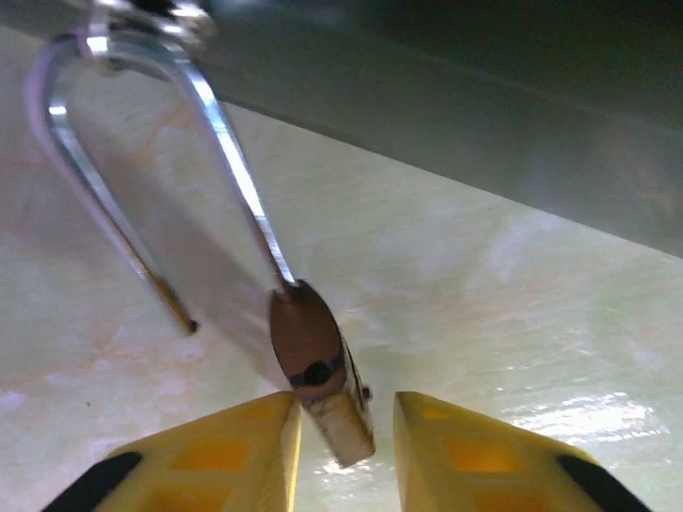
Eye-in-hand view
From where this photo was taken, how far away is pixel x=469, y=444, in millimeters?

Approximately 70 millimeters.

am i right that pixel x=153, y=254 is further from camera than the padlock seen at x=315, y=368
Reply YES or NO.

YES

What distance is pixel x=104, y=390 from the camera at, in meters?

Roughly 0.12 meters.

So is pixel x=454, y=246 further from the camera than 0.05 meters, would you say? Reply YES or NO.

YES

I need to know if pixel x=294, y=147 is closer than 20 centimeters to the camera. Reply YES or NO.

YES

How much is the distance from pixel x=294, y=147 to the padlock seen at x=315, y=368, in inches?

I'd say 2 inches.

